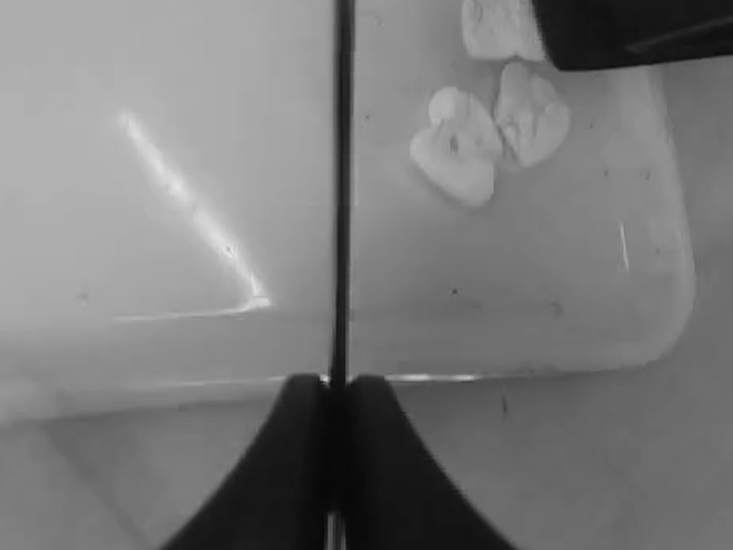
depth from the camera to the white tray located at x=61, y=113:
16.9 centimeters
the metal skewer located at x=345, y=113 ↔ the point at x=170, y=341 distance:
7.4 centimeters
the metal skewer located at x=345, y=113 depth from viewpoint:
20.4 centimeters
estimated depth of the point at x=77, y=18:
17.3 centimeters
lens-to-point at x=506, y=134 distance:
22.8 centimeters
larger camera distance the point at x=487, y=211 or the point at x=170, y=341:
The point at x=487, y=211
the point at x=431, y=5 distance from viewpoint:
22.2 centimeters
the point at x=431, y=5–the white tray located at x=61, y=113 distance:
10.9 centimeters
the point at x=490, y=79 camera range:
22.9 centimeters
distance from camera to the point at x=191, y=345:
17.5 centimeters
